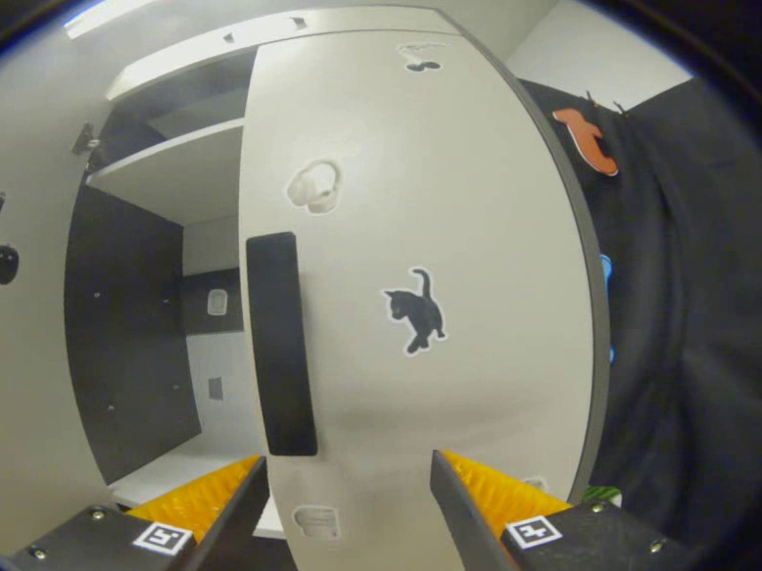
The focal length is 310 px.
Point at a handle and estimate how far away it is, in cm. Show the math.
Position in the image: (276, 319)
Edge pixels: (253, 348), (304, 343)
Apparent size = √((304 − 253)² + (348 − 343)²) = 51 px
Actual size ≈ 2.8 cm
Depth = focal length × actual size / apparent size = 310 × 2.8 / 51 = 17.0 cm
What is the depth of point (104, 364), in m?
0.300
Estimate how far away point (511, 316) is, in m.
0.184
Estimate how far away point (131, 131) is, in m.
0.295
